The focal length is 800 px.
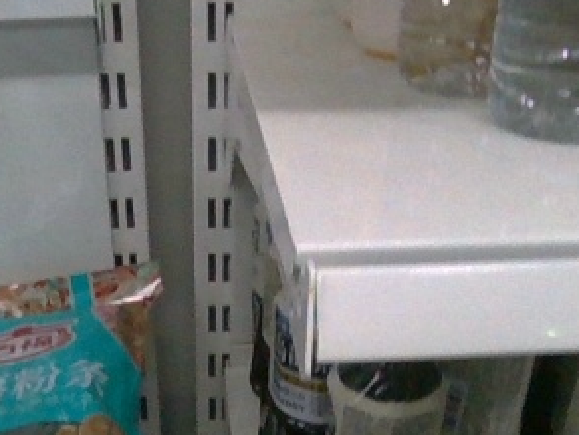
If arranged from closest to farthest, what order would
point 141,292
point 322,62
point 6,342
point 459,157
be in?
1. point 459,157
2. point 322,62
3. point 6,342
4. point 141,292

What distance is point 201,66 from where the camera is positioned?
574 mm

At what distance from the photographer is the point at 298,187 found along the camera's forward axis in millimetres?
301

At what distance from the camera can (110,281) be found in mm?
614

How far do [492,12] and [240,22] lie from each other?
0.684ft

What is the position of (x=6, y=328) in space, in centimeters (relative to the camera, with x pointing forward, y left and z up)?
(55.8, 20.4, -8.0)

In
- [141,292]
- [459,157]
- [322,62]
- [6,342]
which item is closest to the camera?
[459,157]

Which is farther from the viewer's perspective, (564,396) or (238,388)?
(238,388)

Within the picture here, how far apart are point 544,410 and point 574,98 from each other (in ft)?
0.703

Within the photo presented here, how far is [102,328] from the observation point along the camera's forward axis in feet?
1.819

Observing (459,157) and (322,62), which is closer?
(459,157)

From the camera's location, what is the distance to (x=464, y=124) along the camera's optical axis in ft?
1.204

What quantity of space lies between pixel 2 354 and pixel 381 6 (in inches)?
12.91

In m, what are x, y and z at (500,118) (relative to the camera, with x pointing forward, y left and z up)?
(0.361, -0.091, 0.042)

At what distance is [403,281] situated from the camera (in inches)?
10.00

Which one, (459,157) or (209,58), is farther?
(209,58)

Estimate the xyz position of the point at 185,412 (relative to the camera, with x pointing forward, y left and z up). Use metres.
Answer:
(0.720, 0.096, -0.179)

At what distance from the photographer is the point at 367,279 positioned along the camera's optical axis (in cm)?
25.2

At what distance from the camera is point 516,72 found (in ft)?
1.131

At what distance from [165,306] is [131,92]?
0.618 ft

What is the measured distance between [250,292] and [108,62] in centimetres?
21.8

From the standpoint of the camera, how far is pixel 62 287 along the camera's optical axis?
604mm

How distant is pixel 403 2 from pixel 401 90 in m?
0.042
